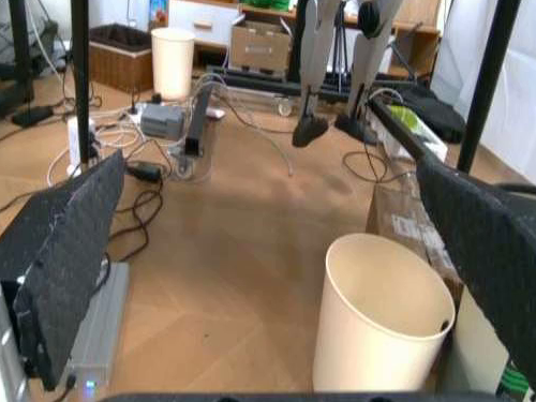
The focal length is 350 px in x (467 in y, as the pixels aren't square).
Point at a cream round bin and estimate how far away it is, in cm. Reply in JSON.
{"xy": [170, 44], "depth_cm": 184.2}
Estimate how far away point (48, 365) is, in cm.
7.1
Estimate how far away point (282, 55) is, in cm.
214.0
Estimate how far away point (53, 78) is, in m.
2.03
